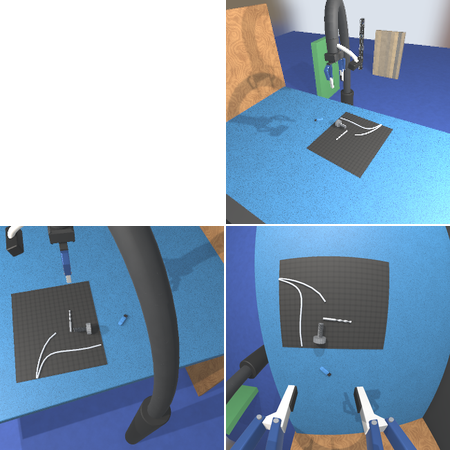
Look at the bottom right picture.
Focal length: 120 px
Which object lies further away from the lens, the plug at (325, 371) or the point at (368, 249)?
The plug at (325, 371), by depth.

Give the range difference of the point at (262, 352) relative to the point at (287, 310). (in metres) Round it.
0.14 m behind.

Is the distance from the camera to the point at (379, 311) greater than the distance to the point at (417, 434)? Answer yes or no.
No

In terms of depth, which comes first from the camera: the point at (362, 381) or the bolt at (319, 337)?
Closer: the bolt at (319, 337)

how far away is the point at (312, 268) from the camera in this shot
(in metres) Round it.
0.33 m from the camera.

